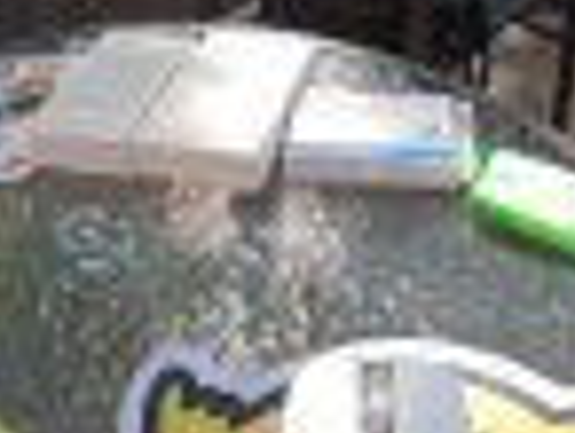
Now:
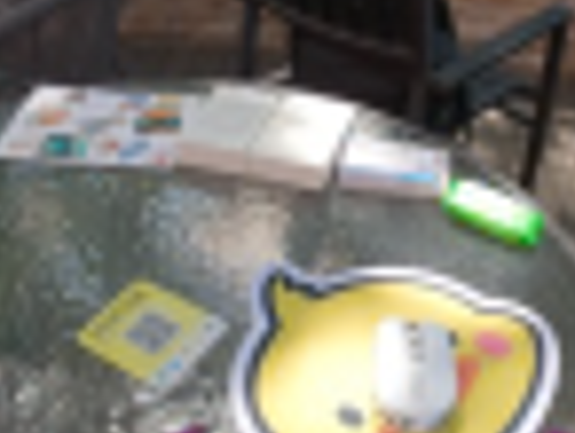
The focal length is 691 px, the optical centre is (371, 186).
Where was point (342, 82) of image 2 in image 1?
[321, 11]
